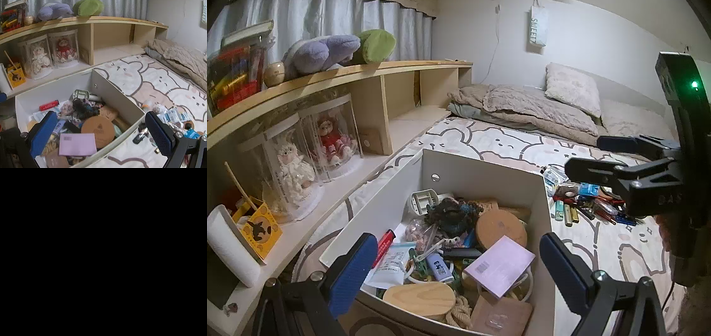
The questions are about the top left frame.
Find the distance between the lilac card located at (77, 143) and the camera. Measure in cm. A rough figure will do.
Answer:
24 cm
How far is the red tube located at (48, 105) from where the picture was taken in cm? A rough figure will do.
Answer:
35 cm
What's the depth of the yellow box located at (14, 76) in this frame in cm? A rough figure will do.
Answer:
40 cm
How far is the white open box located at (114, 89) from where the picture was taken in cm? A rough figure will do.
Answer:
34 cm
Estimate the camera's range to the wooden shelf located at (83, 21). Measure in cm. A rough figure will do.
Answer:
44 cm
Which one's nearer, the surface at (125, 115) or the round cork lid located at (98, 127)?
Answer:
the round cork lid located at (98, 127)
